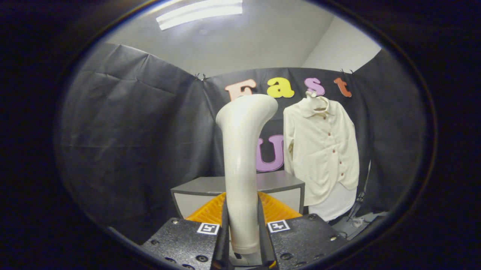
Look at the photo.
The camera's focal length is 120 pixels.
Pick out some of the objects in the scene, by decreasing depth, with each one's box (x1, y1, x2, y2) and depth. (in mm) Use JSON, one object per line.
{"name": "yellow letter a", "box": [267, 77, 295, 98], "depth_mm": 929}
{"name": "purple letter s", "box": [304, 78, 325, 96], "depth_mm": 909}
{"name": "purple letter U", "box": [256, 135, 284, 172], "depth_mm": 873}
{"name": "cream button jacket", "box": [283, 96, 359, 206], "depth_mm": 513}
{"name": "gray cabinet", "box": [171, 171, 305, 218], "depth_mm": 394}

